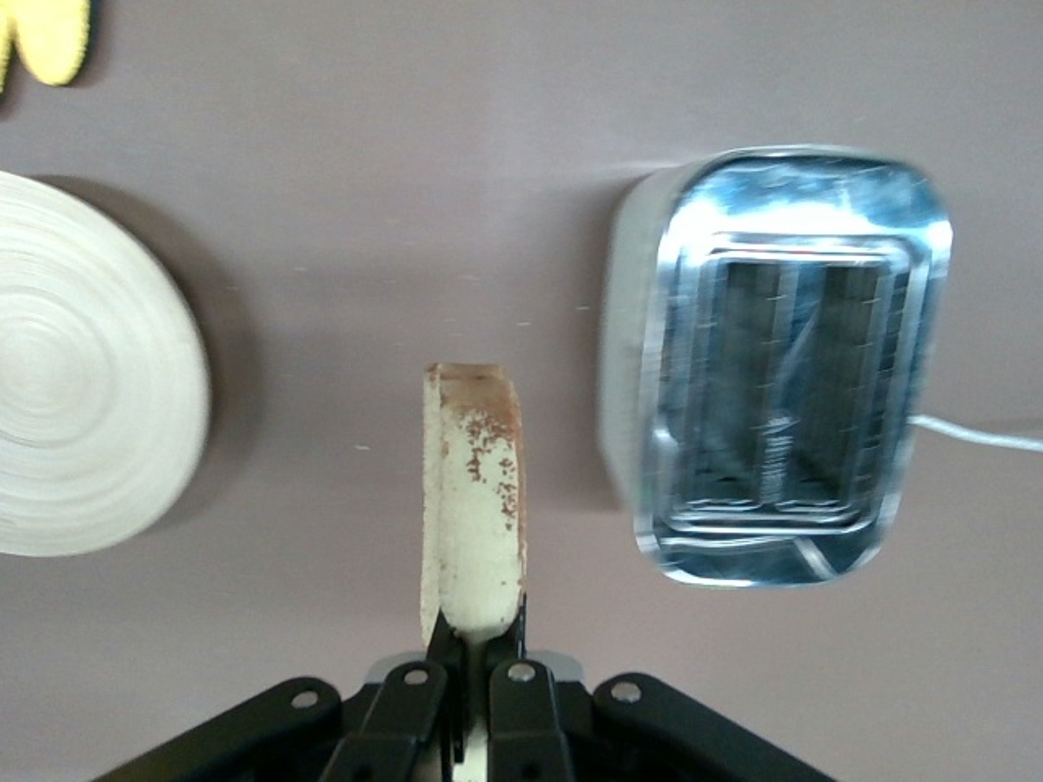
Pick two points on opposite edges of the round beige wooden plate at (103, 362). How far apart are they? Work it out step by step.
Actual size ~ 26.1 cm
Edges: (105, 217), (105, 546)
Apparent size = 546 - 217 = 329 px
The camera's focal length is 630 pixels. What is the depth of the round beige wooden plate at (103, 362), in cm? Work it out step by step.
Distance from the camera = focal length * actual size / apparent size = 630 * 26.1 / 329 = 50.0 cm
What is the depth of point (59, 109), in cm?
46.2
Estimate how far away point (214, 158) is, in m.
0.473
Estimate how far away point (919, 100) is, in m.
0.472
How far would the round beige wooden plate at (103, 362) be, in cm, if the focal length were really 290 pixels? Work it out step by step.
Distance from the camera = focal length * actual size / apparent size = 290 * 26.1 / 329 = 23.0 cm
